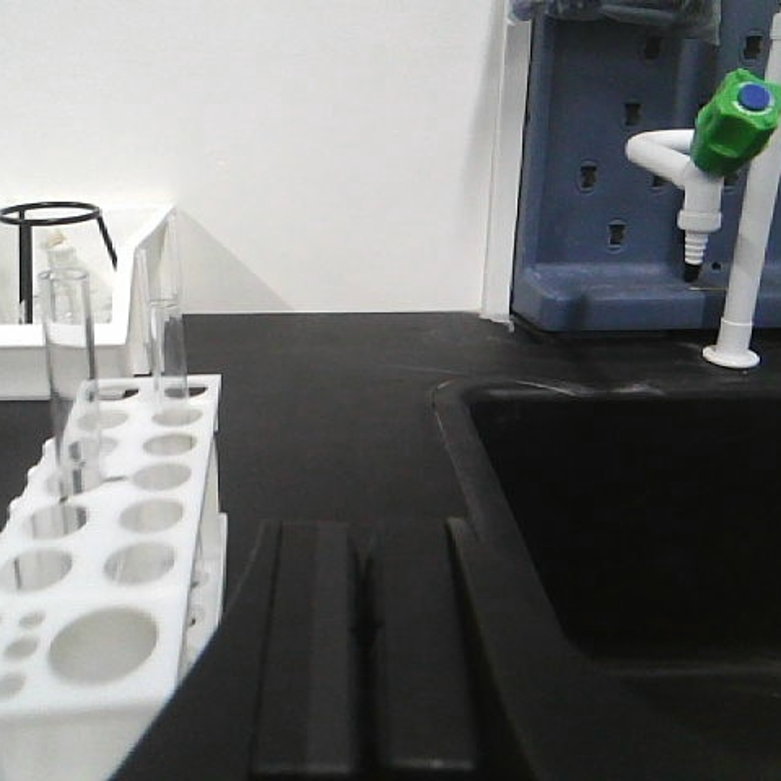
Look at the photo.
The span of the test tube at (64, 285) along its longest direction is 8 cm.
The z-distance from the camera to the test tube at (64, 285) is 29 cm.
